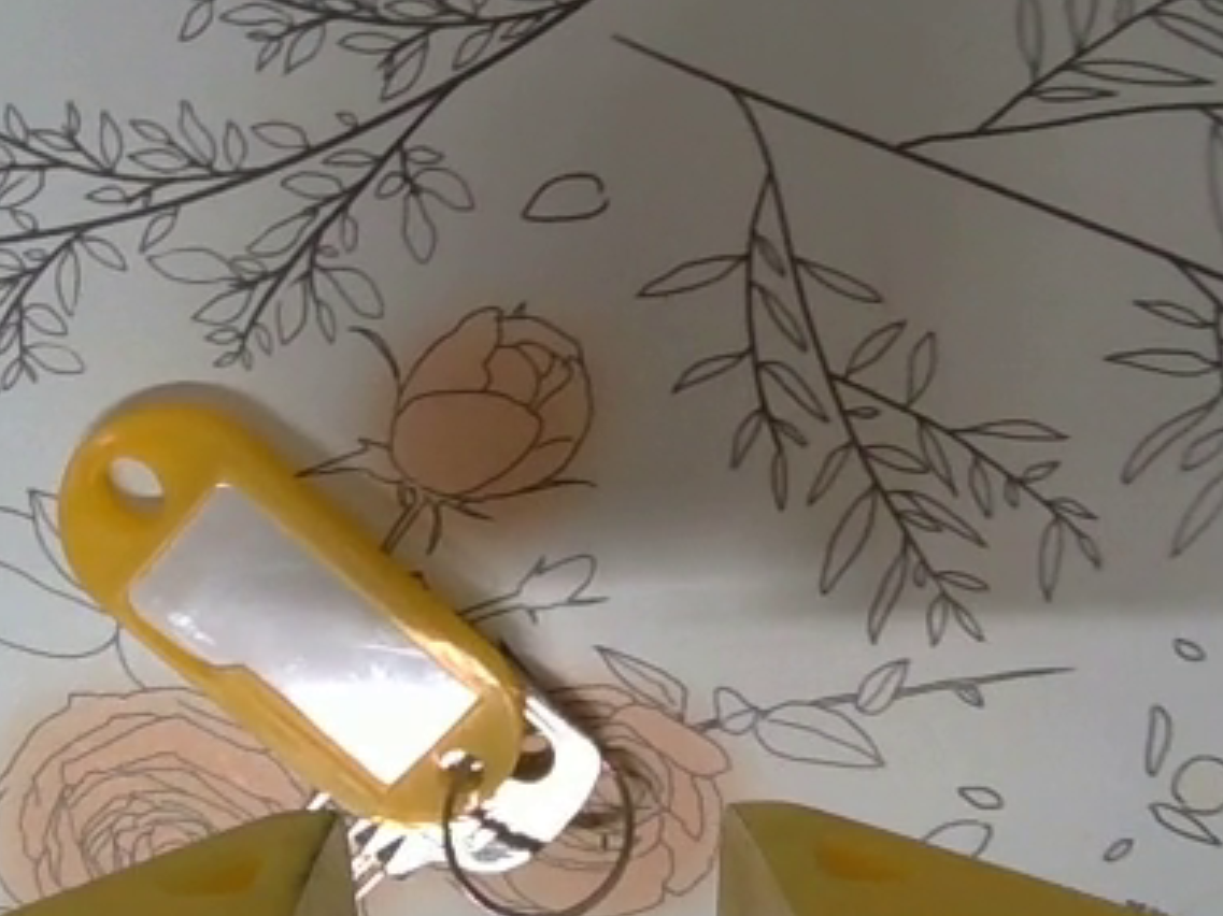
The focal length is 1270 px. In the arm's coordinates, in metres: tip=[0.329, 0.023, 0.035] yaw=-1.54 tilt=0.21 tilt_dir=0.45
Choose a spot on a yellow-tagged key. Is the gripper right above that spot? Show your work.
Yellow-tagged key: at (304, 643)
Where the gripper would land: (556, 709)
Error right in the picture ≈ -0.023 m
Error up in the picture ≈ 0.008 m
Picture right, in the arm's axes = (cos(yaw), sin(yaw)) = (cos(-1.54), sin(-1.54)) = (0.031, -1.000)
Picture up, in the arm's axes = (-sin(yaw), cos(yaw)) = (1.000, 0.031)
Move = error right × picture right + error up × picture up = -0.023 × (0.031, -1.000) + 0.008 × (1.000, 0.031) = (0.007, 0.023) m
New position = tip + move = (0.329, 0.023) + (0.007, 0.023) = (0.336, 0.046) m
Distance to move = √(0.007² + 0.023²) = 0.024 m
Lined up (within 0.02 m)? 0.024 ≥ 0.02, so no
